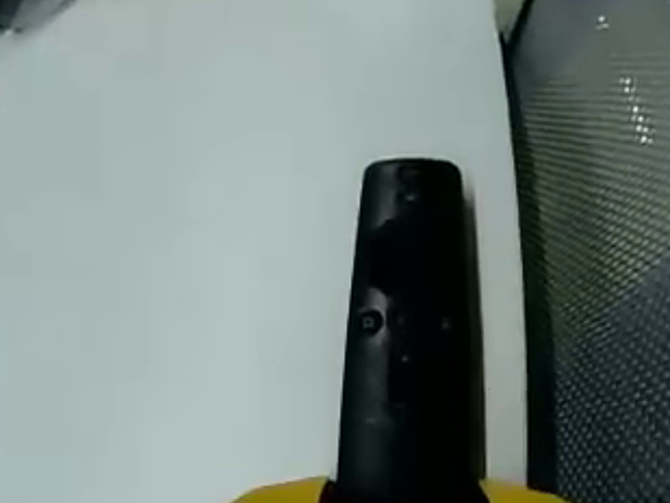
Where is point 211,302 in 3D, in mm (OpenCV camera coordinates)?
(-46, 19, 167)

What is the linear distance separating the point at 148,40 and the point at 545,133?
0.274 metres

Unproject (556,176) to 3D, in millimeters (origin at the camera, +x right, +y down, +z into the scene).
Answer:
(89, -31, 170)

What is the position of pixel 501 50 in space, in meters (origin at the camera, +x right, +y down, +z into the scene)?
(0.092, -0.116, 0.234)

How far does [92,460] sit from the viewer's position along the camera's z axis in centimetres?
14.0

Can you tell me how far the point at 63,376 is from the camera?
16.0 cm

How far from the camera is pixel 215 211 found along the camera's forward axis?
19.0cm

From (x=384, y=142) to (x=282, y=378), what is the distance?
109 mm

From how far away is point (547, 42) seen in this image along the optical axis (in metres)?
0.192

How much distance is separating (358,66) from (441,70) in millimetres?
43

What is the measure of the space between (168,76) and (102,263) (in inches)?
5.13

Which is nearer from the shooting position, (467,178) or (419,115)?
(467,178)

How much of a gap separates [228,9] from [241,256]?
215mm

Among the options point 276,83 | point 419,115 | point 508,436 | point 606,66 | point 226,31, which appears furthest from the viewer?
point 226,31

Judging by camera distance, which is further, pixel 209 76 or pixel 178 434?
pixel 209 76

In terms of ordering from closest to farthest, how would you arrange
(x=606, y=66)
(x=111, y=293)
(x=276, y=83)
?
(x=606, y=66) < (x=111, y=293) < (x=276, y=83)

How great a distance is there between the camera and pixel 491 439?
12.5 cm

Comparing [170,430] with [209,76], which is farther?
[209,76]

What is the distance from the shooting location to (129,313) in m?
0.170

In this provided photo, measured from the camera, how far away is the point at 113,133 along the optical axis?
9.23 inches

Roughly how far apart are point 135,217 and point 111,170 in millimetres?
43

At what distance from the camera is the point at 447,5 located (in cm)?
25.7

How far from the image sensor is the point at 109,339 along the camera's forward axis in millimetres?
165
